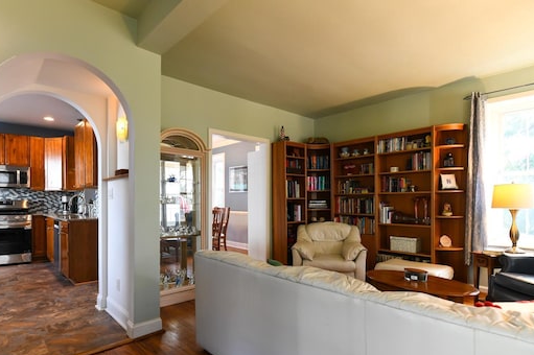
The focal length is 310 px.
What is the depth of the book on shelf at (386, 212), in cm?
460.9
